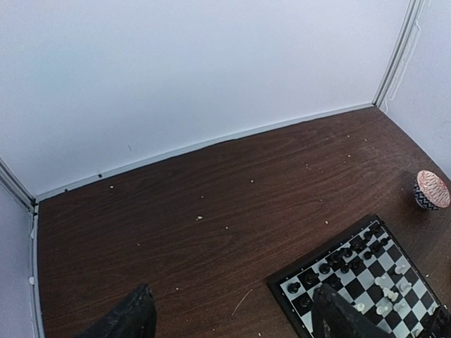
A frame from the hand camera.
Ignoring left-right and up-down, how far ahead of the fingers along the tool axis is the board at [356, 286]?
around 17.4 cm
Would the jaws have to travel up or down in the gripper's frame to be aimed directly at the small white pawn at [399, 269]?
down
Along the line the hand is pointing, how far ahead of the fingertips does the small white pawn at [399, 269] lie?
around 19.1 cm
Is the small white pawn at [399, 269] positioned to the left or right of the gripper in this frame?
right
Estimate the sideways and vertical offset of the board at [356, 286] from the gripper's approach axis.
right 21.4 cm and down 23.2 cm
